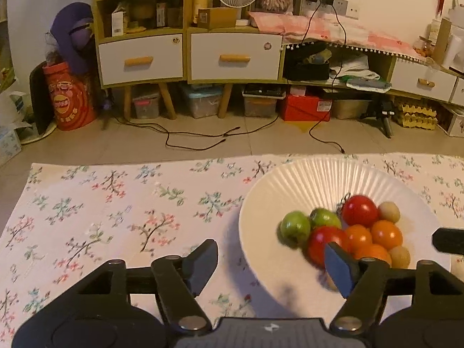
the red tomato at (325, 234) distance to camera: 224 mm
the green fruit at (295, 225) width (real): 27 mm
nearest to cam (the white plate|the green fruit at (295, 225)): The green fruit
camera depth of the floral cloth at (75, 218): 246 mm
